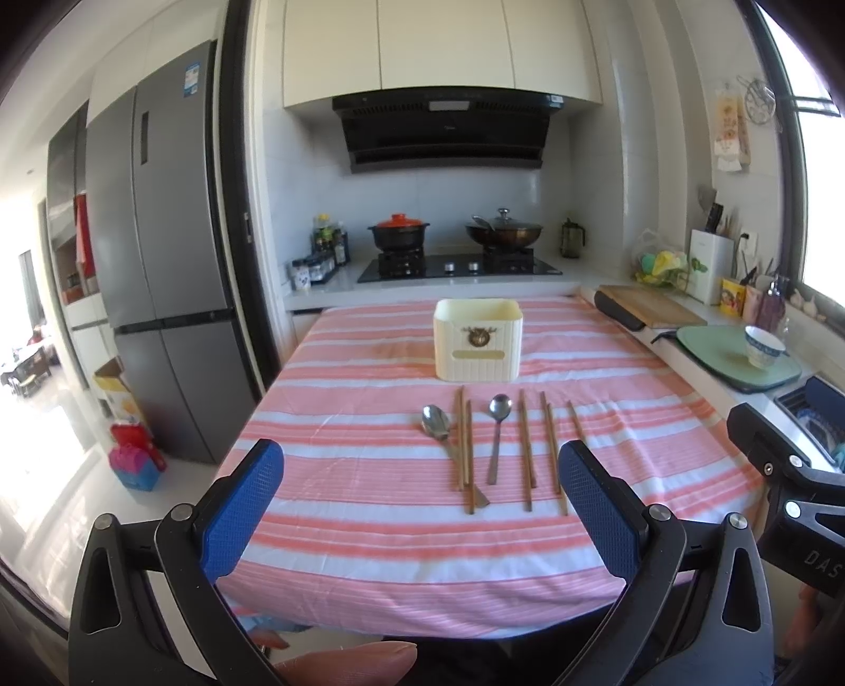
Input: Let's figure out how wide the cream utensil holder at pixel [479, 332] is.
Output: ~16cm
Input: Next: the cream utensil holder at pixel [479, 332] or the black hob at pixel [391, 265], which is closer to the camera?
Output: The cream utensil holder
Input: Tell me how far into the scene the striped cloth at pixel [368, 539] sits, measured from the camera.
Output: ~32cm
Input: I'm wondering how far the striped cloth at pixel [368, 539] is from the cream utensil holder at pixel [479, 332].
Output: ~38cm
